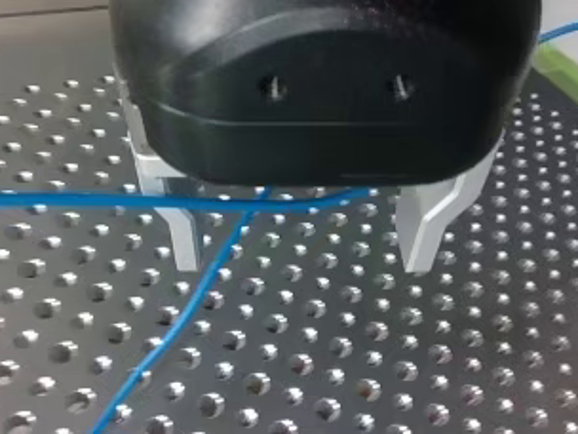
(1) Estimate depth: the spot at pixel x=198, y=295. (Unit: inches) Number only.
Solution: 8.9
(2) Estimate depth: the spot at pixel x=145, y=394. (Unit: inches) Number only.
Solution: 8.0
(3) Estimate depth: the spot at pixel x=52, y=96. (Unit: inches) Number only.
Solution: 11.6
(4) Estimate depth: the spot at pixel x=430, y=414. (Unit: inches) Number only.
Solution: 9.0
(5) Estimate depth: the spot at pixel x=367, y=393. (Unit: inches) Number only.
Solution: 8.9
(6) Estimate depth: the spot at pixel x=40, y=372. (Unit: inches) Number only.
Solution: 7.8
